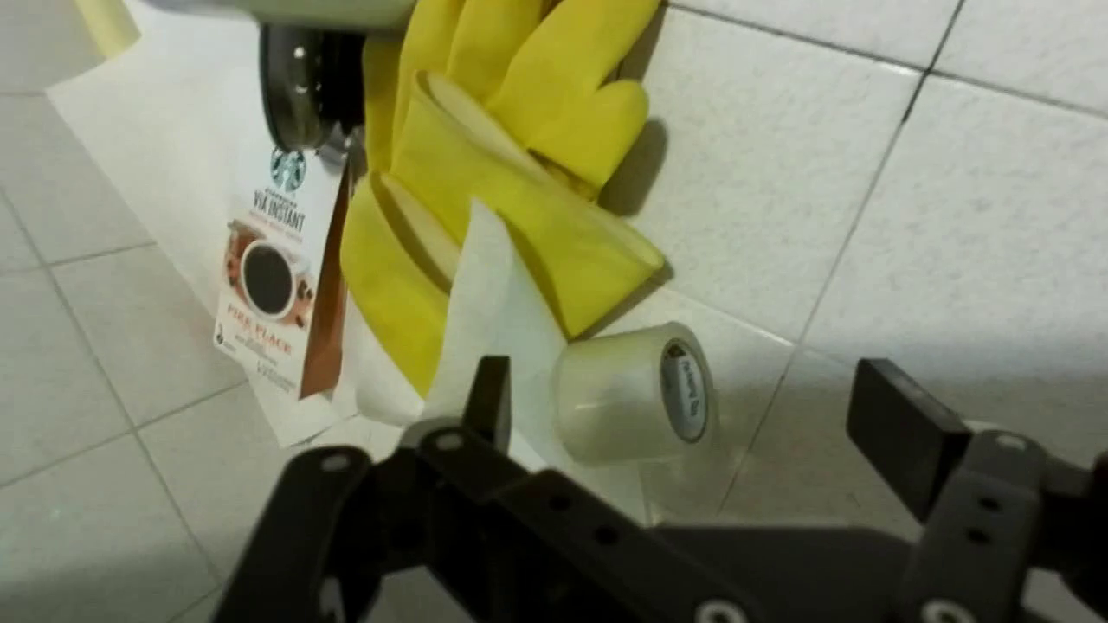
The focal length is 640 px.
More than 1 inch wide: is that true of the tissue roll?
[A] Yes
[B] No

[A] Yes

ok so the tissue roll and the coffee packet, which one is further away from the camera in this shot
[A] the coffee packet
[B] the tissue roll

[A] the coffee packet

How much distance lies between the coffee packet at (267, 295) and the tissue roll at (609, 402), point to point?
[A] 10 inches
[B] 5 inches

[A] 10 inches

